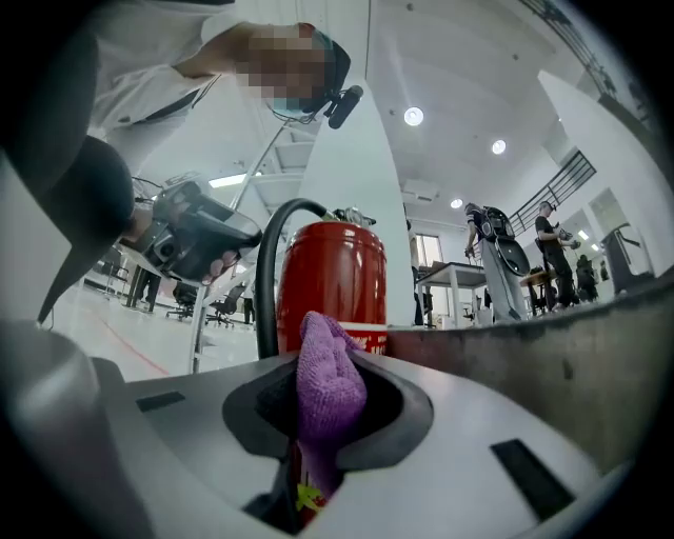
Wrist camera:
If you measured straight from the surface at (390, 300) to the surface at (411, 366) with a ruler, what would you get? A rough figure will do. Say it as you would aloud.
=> eighteen centimetres
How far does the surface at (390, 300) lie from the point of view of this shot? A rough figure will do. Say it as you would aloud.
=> twenty-five centimetres
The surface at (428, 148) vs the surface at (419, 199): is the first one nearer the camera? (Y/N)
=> Y
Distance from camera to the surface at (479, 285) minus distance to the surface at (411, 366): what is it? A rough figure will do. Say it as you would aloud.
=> one hundred seventy-five centimetres
